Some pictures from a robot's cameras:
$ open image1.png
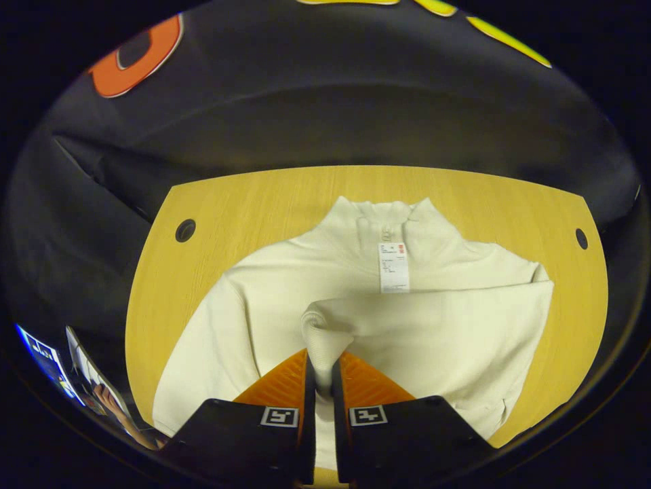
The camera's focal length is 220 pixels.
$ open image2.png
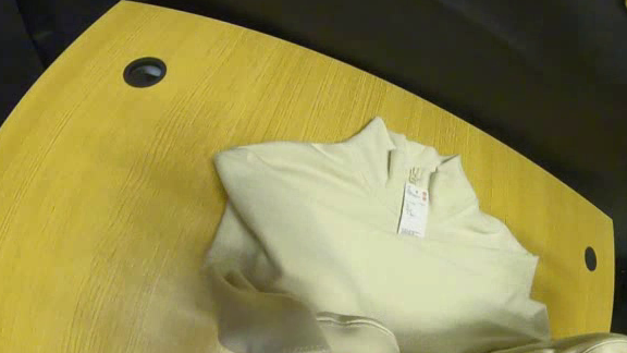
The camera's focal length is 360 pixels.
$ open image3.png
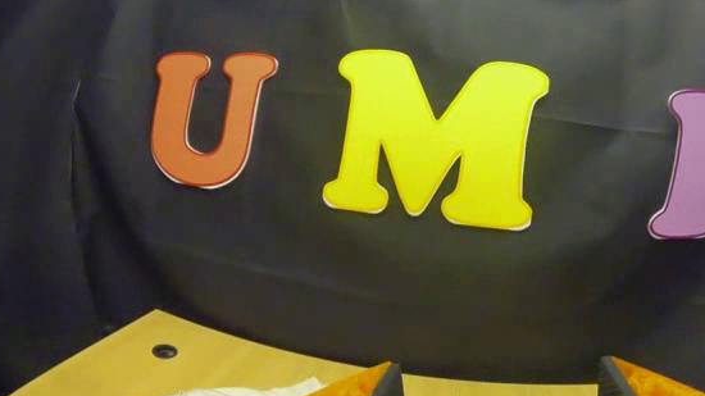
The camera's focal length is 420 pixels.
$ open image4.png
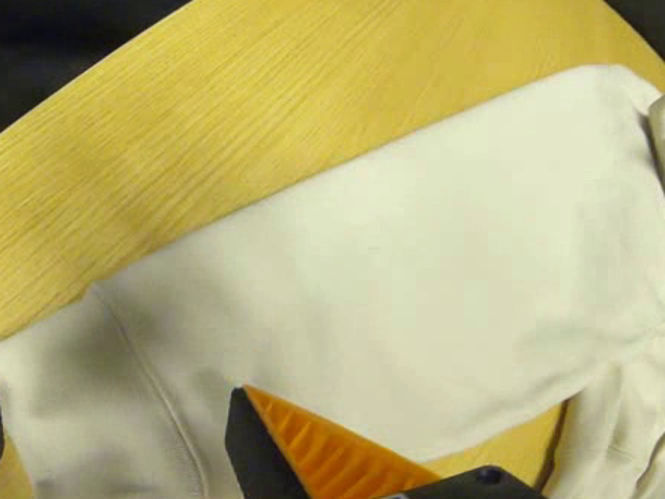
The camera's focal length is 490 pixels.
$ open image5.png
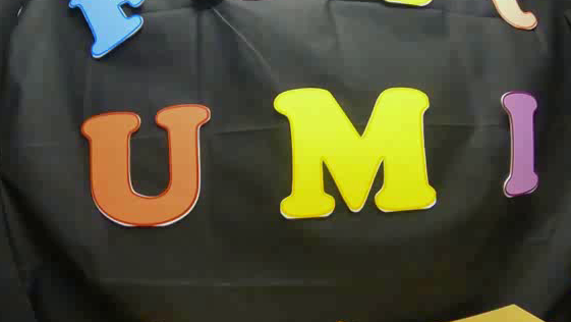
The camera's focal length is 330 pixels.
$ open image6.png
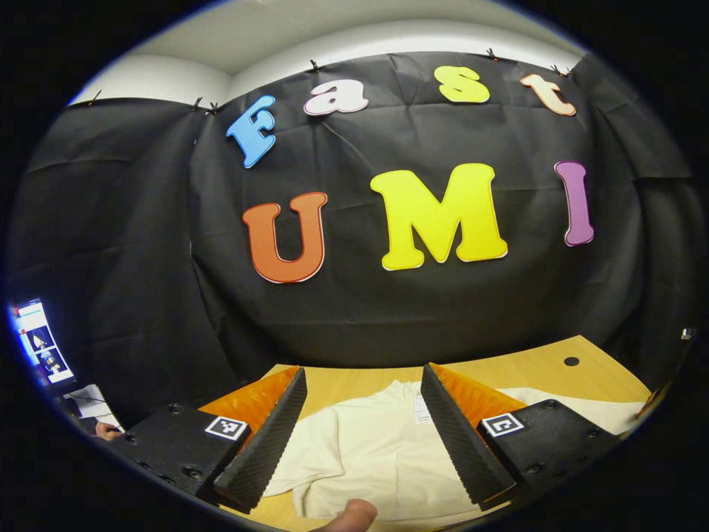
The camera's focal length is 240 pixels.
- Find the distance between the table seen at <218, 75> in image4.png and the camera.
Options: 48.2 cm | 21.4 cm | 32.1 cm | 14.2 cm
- 21.4 cm
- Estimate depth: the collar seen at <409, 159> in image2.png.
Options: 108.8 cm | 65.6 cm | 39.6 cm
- 39.6 cm
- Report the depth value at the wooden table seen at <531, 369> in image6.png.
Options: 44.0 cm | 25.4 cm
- 44.0 cm
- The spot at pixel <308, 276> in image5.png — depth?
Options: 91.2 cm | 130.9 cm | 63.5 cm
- 63.5 cm
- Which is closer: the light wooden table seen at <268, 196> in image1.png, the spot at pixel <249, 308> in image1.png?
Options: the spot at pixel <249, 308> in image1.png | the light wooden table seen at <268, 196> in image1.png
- the spot at pixel <249, 308> in image1.png
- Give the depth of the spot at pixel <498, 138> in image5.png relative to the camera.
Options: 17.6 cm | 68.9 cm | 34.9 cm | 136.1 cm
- 68.9 cm
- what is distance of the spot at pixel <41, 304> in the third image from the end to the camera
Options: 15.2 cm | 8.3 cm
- 15.2 cm
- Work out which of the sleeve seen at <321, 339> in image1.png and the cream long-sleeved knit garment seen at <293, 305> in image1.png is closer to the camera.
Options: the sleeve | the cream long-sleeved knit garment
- the sleeve
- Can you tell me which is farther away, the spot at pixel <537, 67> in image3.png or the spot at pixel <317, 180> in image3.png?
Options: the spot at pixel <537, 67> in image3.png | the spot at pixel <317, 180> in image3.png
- the spot at pixel <317, 180> in image3.png
